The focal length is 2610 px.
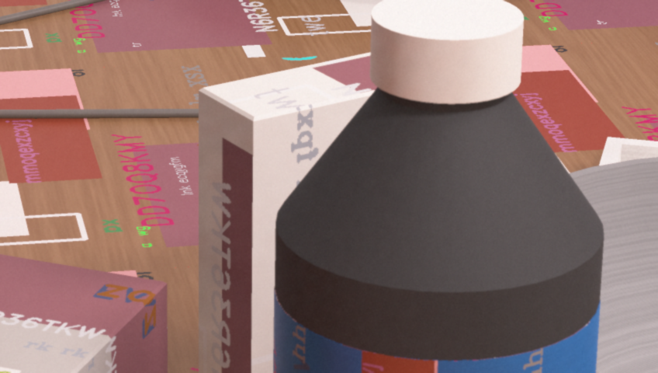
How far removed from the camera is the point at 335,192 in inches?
20.23

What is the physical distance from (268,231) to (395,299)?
0.144 m

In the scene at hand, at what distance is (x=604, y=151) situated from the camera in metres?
0.819

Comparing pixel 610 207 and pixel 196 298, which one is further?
pixel 196 298

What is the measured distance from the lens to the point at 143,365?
2.094 feet

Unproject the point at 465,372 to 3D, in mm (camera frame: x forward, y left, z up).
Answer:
(506, -27, -36)

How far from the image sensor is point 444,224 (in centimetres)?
50.3

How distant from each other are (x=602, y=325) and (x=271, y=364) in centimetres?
8.7

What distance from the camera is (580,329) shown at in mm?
519

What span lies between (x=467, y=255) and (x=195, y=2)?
0.493 m

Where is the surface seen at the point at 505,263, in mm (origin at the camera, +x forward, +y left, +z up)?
(503, -34, -15)

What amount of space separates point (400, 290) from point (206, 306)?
0.566 ft

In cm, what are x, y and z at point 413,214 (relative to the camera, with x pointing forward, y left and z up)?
(50.4, -1.6, -0.5)

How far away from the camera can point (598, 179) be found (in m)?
0.675

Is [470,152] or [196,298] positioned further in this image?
[196,298]

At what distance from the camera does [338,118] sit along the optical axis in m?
0.644

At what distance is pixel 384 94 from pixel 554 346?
6.0cm

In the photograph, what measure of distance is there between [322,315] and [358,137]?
1.41 inches

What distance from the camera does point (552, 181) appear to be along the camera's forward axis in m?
0.516

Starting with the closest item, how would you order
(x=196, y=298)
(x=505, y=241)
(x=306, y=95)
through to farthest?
(x=505, y=241) → (x=306, y=95) → (x=196, y=298)

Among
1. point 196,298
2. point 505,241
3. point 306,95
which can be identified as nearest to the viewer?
point 505,241

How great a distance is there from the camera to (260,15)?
0.969 m
